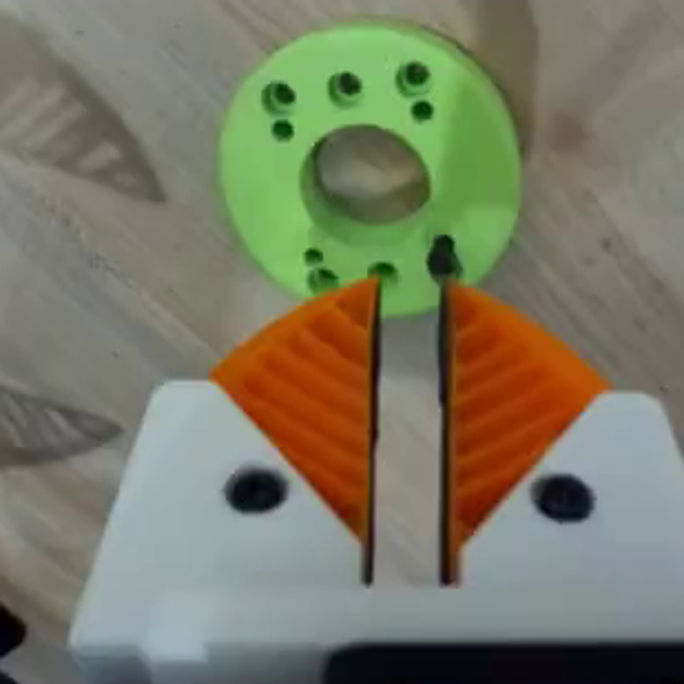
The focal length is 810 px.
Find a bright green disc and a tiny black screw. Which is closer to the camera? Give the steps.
Bright green disc: at (381, 76), depth ≈ 21.8 cm
Tiny black screw: at (565, 499), depth ≈ 13.9 cm
Comparison: 13.9 < 21.8
Closer to the camera: tiny black screw
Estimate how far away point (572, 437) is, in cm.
15.3
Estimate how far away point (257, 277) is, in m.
0.273
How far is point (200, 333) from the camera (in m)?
0.285
